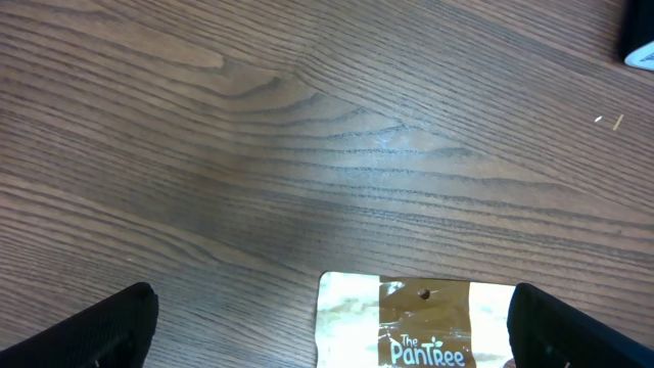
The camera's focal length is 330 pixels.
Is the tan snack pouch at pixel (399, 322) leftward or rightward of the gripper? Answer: right
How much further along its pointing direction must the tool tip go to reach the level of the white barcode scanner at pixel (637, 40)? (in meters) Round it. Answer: 0.19 meters
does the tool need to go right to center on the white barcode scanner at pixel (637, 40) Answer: yep
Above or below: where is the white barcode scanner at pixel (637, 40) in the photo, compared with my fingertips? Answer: above
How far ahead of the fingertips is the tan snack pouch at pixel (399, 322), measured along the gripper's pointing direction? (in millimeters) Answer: 111 millimeters
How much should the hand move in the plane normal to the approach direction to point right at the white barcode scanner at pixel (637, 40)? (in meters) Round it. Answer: right: 0.22 meters; up: 0.06 meters
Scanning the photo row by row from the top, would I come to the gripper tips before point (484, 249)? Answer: nope
